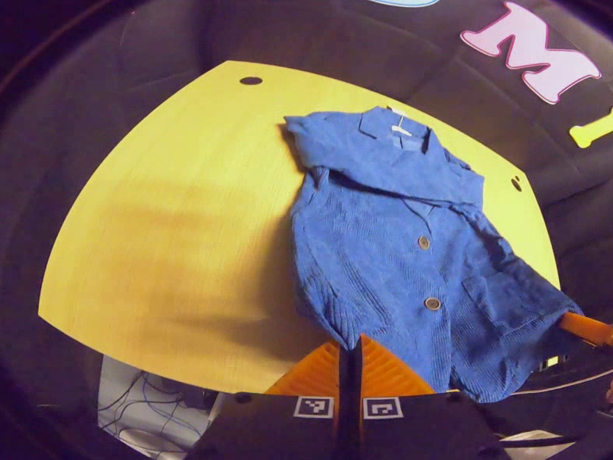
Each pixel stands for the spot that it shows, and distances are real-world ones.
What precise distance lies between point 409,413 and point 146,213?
356mm

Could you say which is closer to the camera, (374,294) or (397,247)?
(374,294)

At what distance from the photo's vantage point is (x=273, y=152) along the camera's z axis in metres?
0.39

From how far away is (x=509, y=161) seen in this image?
0.65 metres

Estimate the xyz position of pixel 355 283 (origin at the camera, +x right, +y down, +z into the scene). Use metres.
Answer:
(0.055, 0.069, 0.272)

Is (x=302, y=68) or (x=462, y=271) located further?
(x=302, y=68)

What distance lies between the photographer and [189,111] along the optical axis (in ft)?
1.37

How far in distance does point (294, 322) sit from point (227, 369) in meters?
0.10

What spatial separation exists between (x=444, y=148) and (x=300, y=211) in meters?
0.46

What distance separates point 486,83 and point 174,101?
2.455 ft

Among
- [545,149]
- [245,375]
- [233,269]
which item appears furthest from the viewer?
[545,149]

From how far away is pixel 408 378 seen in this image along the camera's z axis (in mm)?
83

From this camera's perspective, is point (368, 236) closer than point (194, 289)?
No

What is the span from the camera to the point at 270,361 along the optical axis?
0.23m

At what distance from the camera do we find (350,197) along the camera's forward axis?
14.57 inches

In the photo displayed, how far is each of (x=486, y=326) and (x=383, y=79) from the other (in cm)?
67.4

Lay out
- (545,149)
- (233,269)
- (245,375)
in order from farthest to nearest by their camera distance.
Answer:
(545,149) > (233,269) > (245,375)

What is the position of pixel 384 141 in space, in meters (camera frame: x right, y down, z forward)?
(0.154, -0.213, 0.475)

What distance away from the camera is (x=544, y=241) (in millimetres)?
492

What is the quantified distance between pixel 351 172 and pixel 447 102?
0.48 meters

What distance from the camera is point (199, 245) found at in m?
0.28

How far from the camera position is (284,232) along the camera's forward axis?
1.037ft

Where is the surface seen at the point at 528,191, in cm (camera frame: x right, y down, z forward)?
(74.4, -17.9, 59.9)
